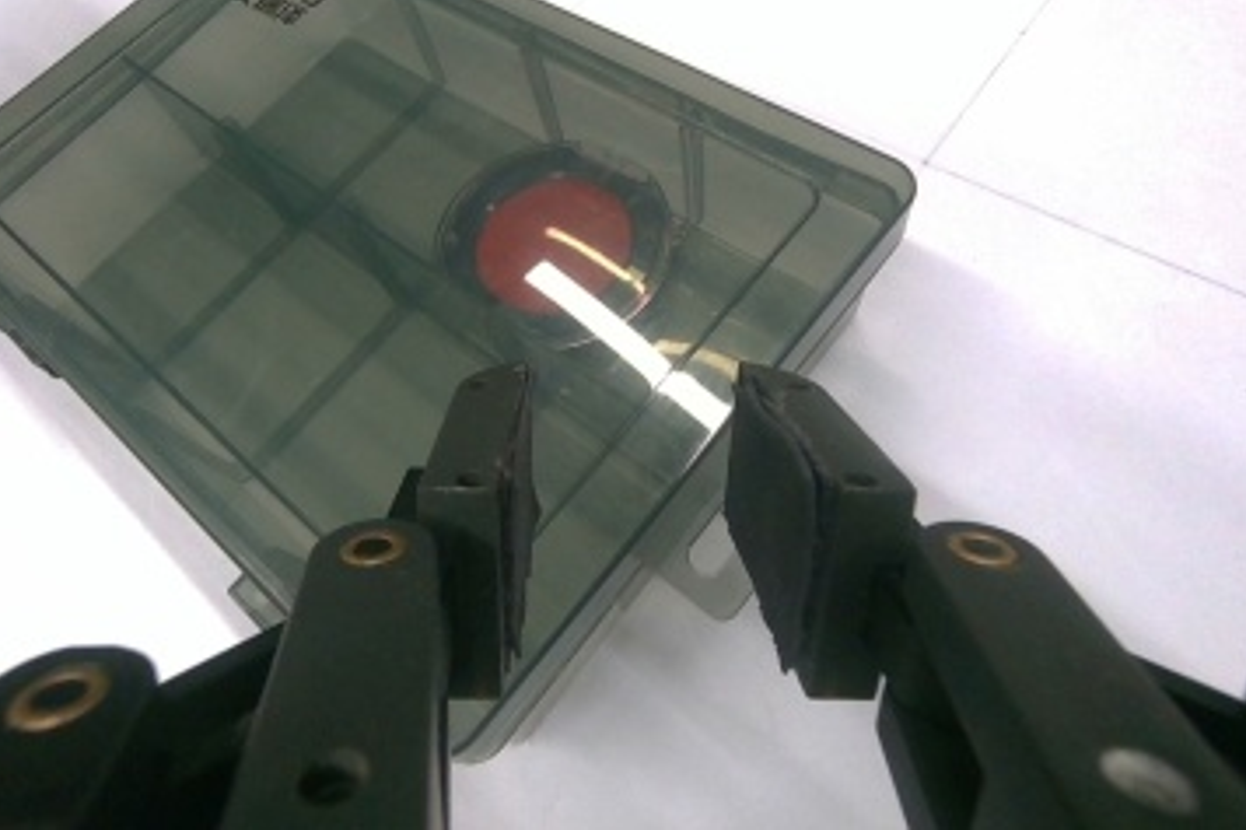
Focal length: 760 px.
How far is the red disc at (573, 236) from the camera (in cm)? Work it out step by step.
True size: about 4.0 cm
Endpoints: (481, 272), (628, 215)
Apparent size = sqrt((628 - 481)^2 + (272 - 215)^2) = 158 px
Distance = focal length * true size / apparent size = 760 * 4.0 / 158 = 19.2 cm
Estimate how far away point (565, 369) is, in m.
0.186
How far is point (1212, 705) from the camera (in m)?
0.061
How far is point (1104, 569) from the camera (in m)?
0.151
